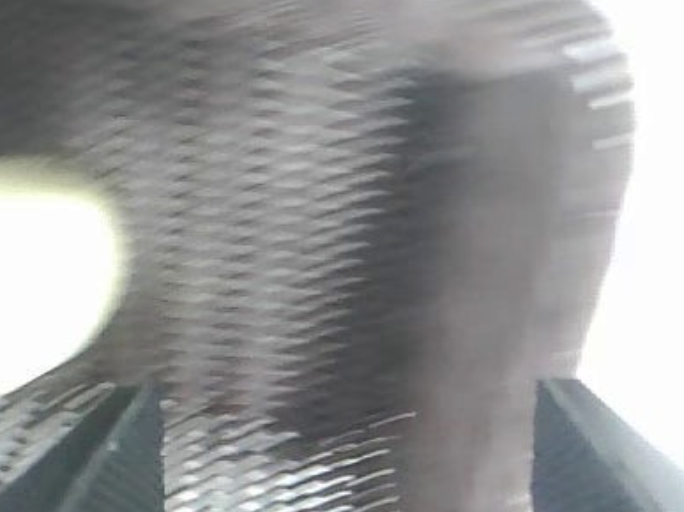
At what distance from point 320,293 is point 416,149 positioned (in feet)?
0.174

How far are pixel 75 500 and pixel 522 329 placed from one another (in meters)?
0.205

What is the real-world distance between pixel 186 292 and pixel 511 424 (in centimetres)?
10.8

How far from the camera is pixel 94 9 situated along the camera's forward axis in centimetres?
26.4

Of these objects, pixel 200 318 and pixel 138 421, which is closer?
pixel 138 421

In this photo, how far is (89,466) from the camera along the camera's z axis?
0.314 feet

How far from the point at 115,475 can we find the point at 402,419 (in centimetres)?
19.0

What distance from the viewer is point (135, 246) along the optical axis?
0.917 ft

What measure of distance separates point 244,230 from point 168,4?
71 millimetres

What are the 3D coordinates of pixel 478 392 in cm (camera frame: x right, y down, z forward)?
(4.2, 4.2, 28.1)

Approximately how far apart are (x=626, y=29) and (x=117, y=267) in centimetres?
16.7

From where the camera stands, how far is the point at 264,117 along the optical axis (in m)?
0.272

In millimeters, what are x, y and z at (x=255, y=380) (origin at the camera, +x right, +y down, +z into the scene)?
(-27, 39, 285)

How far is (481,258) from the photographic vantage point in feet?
0.910

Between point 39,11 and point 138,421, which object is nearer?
point 138,421

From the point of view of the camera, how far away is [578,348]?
276 millimetres

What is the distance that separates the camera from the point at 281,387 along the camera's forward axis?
0.285 metres

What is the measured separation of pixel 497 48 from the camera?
263mm

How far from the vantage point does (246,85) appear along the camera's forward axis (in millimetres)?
270

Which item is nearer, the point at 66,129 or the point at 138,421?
the point at 138,421

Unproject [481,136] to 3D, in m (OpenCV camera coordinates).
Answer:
(0.042, -0.036, 0.270)
